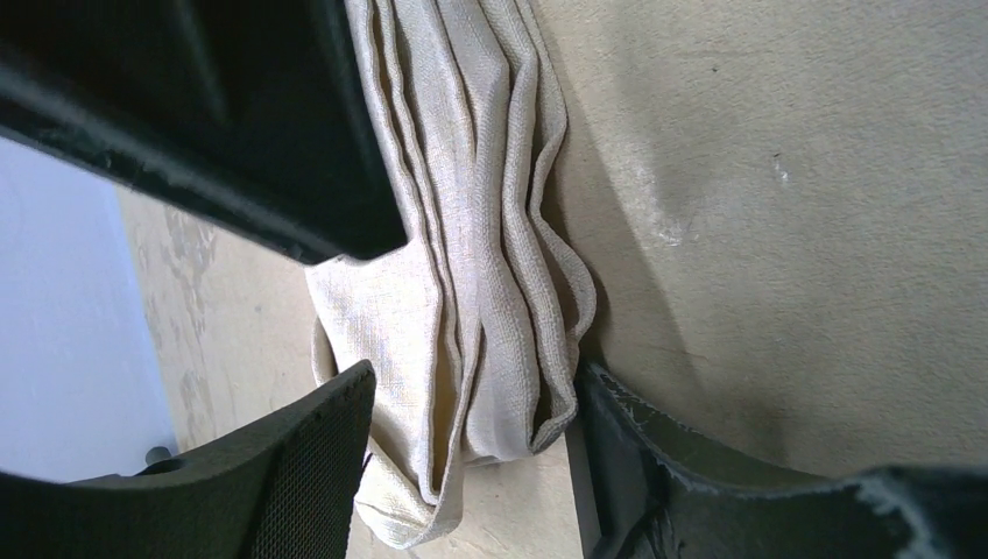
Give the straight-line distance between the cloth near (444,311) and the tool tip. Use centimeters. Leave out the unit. 3.1
